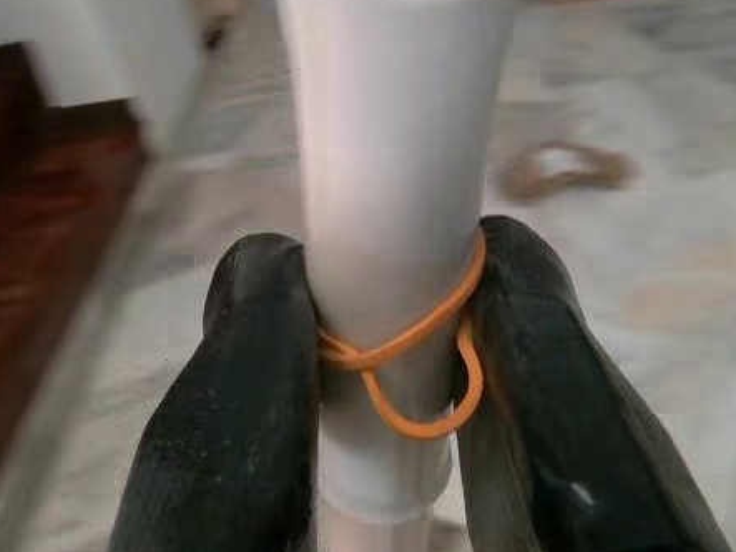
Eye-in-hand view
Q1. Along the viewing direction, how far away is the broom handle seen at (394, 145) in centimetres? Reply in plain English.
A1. Measured from the camera, the broom handle seen at (394, 145) is 6.5 cm away.

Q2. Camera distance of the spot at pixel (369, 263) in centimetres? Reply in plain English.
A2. The spot at pixel (369, 263) is at a depth of 7.4 cm.

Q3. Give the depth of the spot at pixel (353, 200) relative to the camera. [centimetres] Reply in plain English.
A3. In camera coordinates, the spot at pixel (353, 200) has a depth of 7.0 cm.

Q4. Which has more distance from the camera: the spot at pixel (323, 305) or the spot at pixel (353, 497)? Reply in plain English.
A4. Ranking the spot at pixel (353, 497) and the spot at pixel (323, 305) by depth, the farther comes out as the spot at pixel (353, 497).

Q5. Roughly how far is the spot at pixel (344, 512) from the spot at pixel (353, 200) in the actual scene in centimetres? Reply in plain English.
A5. The spot at pixel (353, 200) lies at a distance from the spot at pixel (344, 512) of about 6.2 cm.

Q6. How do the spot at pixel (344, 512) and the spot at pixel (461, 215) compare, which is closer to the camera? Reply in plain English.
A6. Of the spot at pixel (344, 512) and the spot at pixel (461, 215), the lower depth value goes to the spot at pixel (461, 215).

